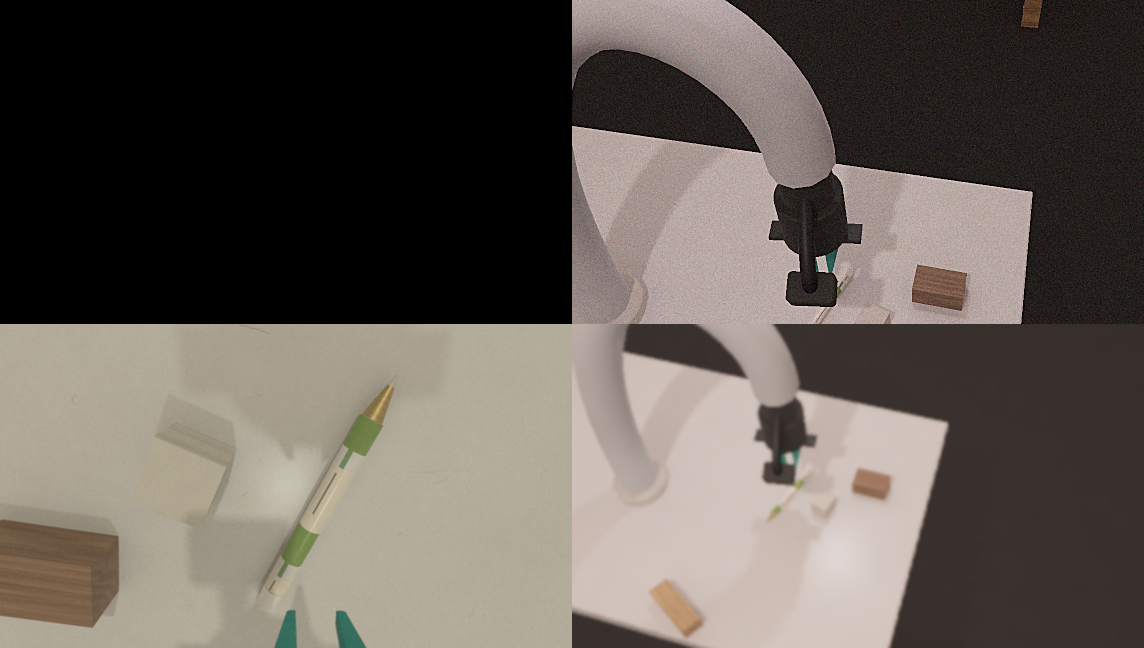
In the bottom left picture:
**Question:** What depth does the camera see the block at 56,573 at, in m?
**Answer:** about 0.162 metres

**Question:** Along the viewing direction, how far away is point 144,540, in m?
**Answer:** about 0.188 metres

**Question:** what is distance of point 70,405 to the camera
(in m)
**Answer:** about 0.164 metres

**Question:** Give me the depth of the marker at 325,499. (in m)
**Answer:** about 0.167 metres

**Question:** Give the 3D distance separating the block at 56,573 and the marker at 325,499. (in m)
**Answer:** about 0.126 metres

**Question:** Which of these is closer to the viewer: point 460,523 or point 79,643?
**Answer:** point 460,523

**Question:** is point 304,571 nearer to camera compared to point 76,583
**Answer:** no

